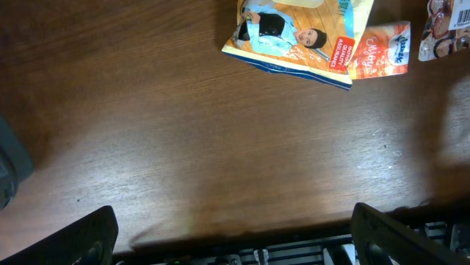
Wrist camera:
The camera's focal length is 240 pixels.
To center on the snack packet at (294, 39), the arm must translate right.
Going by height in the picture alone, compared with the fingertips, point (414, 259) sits lower.
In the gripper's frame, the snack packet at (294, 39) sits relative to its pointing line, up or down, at 5 centimeters up.
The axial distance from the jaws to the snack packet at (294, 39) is 16 centimeters.
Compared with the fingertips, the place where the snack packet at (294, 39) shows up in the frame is higher.
